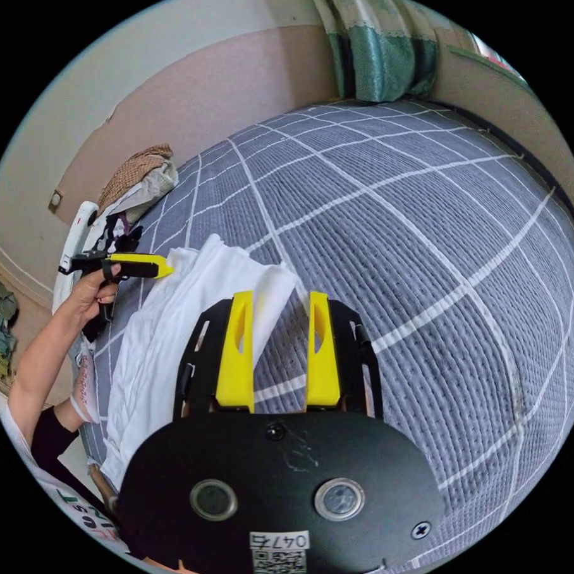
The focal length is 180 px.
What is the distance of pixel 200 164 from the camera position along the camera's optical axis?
64.8cm

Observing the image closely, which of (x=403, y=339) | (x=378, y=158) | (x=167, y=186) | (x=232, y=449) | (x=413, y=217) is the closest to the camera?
(x=232, y=449)

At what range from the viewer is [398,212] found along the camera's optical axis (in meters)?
0.22

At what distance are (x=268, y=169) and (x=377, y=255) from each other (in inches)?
13.99

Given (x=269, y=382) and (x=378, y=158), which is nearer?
(x=269, y=382)

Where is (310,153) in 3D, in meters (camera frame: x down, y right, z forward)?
(-0.339, 0.059, 0.376)

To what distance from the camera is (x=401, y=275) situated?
178mm

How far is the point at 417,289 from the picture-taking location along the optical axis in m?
0.16

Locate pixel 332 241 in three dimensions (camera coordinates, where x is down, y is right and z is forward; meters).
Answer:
(-0.062, 0.061, 0.233)

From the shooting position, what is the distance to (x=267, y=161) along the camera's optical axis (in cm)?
42.2

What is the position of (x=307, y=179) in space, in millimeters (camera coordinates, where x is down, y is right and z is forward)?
(-216, 40, 318)

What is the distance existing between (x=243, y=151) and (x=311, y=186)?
17.71 inches

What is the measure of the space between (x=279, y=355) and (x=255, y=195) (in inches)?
12.69

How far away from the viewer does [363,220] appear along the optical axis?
0.23 metres

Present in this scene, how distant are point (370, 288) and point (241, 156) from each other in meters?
0.62

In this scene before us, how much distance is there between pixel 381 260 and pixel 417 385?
144 mm

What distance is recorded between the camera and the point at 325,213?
25.9 centimetres

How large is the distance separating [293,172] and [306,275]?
10.53 inches

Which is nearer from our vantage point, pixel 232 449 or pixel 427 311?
pixel 232 449

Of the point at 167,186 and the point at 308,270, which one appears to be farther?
the point at 167,186

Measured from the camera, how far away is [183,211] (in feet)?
1.49

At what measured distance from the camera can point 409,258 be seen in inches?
7.22

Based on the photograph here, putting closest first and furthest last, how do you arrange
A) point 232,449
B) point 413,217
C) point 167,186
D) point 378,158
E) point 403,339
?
point 232,449, point 403,339, point 413,217, point 378,158, point 167,186
